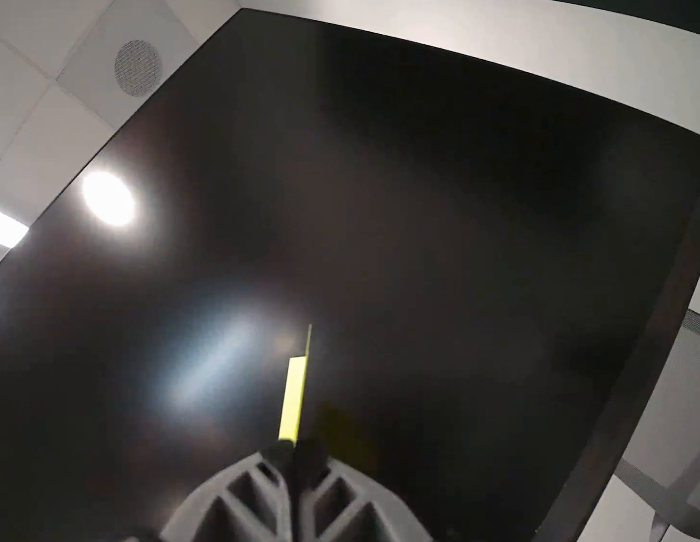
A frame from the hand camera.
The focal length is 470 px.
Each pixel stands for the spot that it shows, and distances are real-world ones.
Point (6, 210) lies at a distance from point (417, 9) of about 71.1 inches.
The distance separating point (488, 289) and point (514, 85) is roughly 5.3 inches.
Point (97, 411) has a depth from the camera of 8.4 inches.
The distance from the camera to point (417, 9) is 72.4 inches.
Between point (262, 163) and point (488, 289), the one that lies farther from the camera is point (262, 163).
From where the picture was taken, point (6, 210) is about 67.1 inches away.
In the real scene, point (97, 411) and point (162, 186) are separated by 5.6 inches, point to point.
